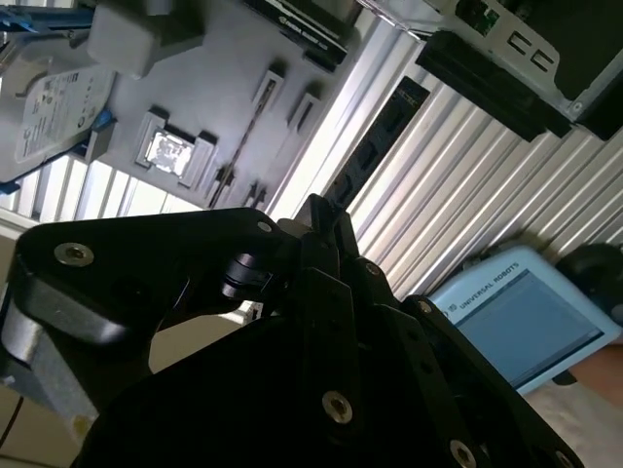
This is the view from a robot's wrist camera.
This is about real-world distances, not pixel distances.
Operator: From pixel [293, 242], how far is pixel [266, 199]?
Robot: 28.3 cm
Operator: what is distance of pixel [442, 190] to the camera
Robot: 40.1 cm
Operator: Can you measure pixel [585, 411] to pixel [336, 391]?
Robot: 93.6 cm
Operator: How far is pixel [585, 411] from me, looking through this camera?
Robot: 75.5 cm
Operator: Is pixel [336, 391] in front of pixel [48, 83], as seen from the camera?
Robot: Yes
